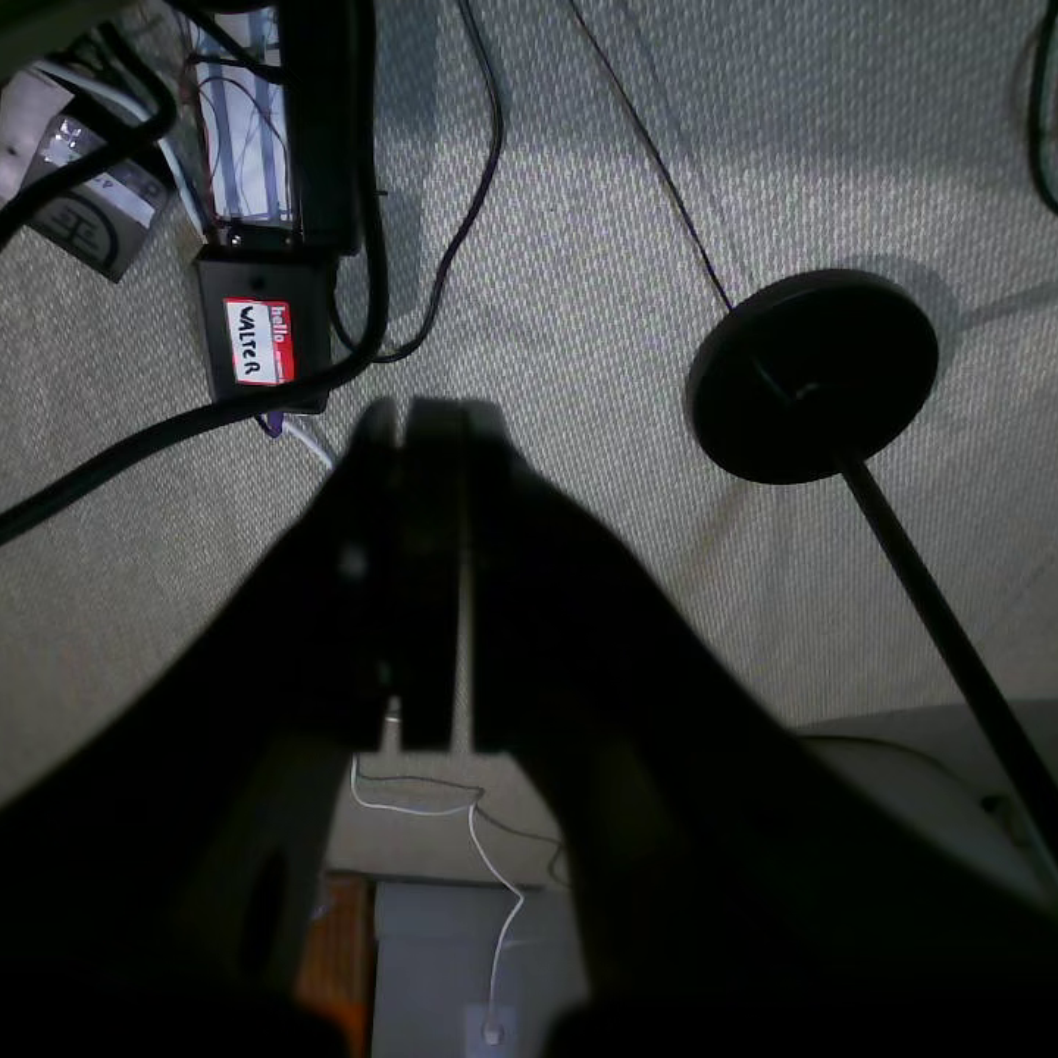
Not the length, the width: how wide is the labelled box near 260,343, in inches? 3.4
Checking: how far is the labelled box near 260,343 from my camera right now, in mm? 566
